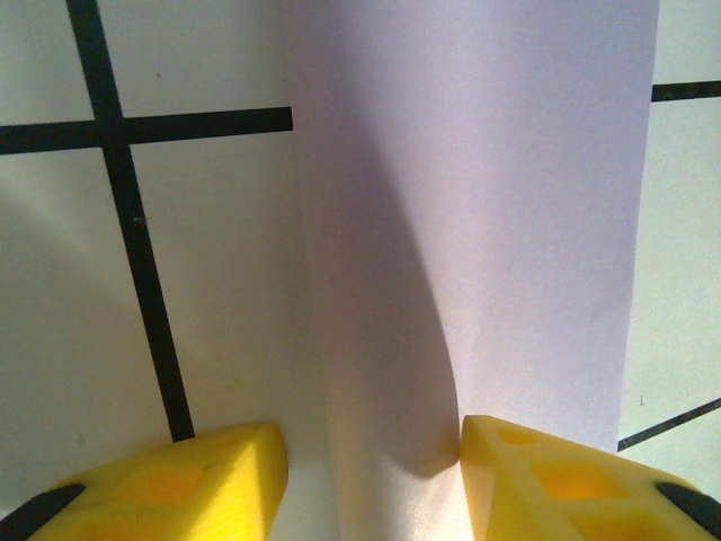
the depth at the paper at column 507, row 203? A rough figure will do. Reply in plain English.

Somewhere near 10 cm.

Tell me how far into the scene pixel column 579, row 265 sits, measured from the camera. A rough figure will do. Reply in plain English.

Maybe 11 cm.

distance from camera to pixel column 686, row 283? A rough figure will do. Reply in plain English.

Somewhere near 13 cm.

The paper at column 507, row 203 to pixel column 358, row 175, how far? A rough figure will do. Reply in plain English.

roughly 4 cm

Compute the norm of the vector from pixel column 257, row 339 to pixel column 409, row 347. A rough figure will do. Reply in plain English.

It's about 3 cm.

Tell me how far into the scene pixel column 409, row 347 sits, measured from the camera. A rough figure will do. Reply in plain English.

Looks like 10 cm.

